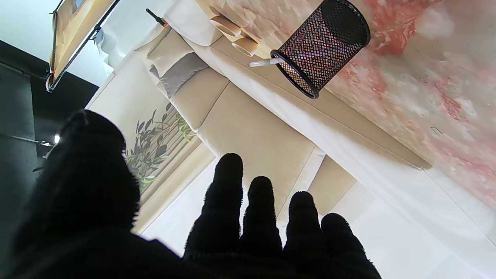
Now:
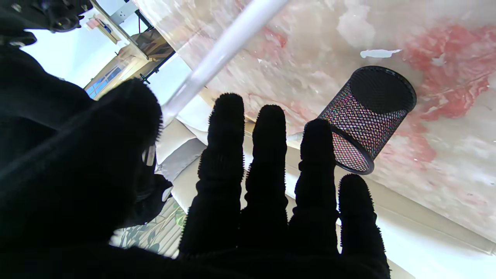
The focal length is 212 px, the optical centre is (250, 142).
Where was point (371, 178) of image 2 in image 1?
[346, 101]
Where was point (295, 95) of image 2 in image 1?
[282, 15]
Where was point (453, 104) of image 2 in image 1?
[394, 42]
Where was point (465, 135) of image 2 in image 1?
[404, 71]
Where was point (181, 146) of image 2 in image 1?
[179, 60]
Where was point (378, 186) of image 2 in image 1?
[351, 110]
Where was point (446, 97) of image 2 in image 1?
[389, 36]
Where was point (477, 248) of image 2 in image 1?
[411, 165]
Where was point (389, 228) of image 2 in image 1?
[348, 145]
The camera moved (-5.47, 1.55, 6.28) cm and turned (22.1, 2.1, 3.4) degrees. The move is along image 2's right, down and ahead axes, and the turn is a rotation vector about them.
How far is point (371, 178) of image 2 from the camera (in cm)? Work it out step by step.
In image 1: (346, 101)
Lens distortion: small
Without the rotation = (346, 101) rotated by (-22.1, -2.1, -3.4) degrees = (336, 178)
Parallax in x = 336 - 371 = -35 px
Pixels from centre = 336 - 250 = 86 px
Depth = (focal length * move right - pixels from centre * move ahead) / parallax = (212 * (-5.47) - 86 * 6.28) / (-35) = (-1159.64 - 540.08) / (-35) = -1699.72 / (-35) = 48.6 cm
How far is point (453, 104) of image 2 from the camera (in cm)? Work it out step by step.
In image 1: (394, 42)
Lens distortion: small
Without the rotation = (394, 42) rotated by (-22.1, -2.1, -3.4) degrees = (366, 124)
Parallax in x = 366 - 453 = -87 px
Pixels from centre = 366 - 250 = 116 px
Depth = (focal length * move right - pixels from centre * move ahead) / parallax = (212 * (-5.47) - 116 * 6.28) / (-87) = (-1159.64 - 728.48) / (-87) = -1888.12 / (-87) = 21.7 cm
